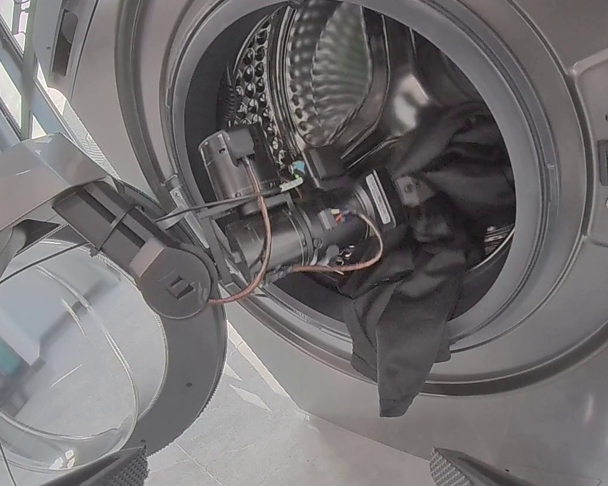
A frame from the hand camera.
Q: How far is the point at column 390, row 451 from where the picture was taken? Use cm.
A: 45.3 centimetres
Q: Estimate how far from the lens the point at column 221, row 445 is. Use cm.
A: 61.8 centimetres
Q: depth of the point at column 415, row 407
Use cm.
A: 32.5 centimetres
